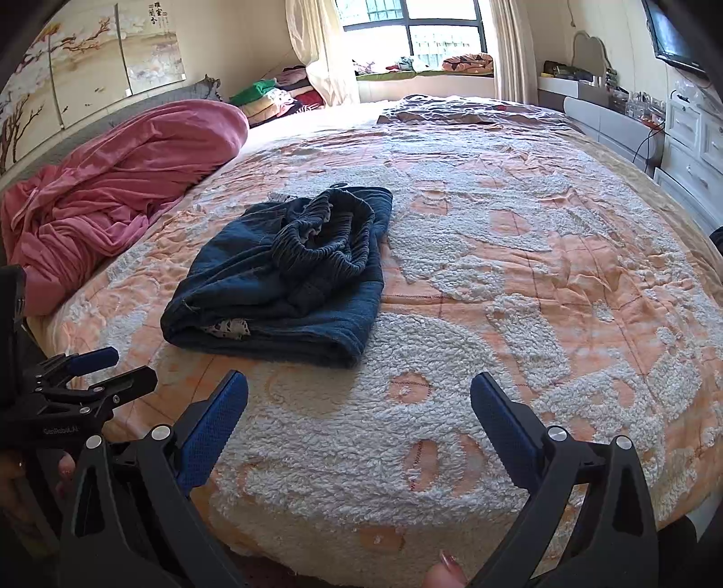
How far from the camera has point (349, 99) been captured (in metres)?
2.112

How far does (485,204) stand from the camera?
30.2cm

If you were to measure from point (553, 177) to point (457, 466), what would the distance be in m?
0.435

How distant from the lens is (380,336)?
0.187 m

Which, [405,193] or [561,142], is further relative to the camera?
[561,142]

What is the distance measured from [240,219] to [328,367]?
7.88 inches

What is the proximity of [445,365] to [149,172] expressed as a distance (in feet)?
2.898

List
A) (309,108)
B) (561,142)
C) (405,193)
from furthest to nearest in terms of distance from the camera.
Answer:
(309,108) → (561,142) → (405,193)

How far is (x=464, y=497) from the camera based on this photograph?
0.102 meters

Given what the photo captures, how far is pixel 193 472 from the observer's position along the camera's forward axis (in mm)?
60

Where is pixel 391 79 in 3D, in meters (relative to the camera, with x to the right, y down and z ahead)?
(0.320, -2.174, 2.133)

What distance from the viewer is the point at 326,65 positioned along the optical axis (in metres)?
1.888

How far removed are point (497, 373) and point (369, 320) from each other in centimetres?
8.9

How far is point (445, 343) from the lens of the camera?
0.173 m

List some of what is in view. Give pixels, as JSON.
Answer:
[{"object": "grey cloth", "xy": [469, 111]}]

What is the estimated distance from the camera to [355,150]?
574mm

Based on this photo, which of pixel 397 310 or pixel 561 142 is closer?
pixel 397 310

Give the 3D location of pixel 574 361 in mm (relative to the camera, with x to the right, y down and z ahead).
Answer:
(141, 42, 138)
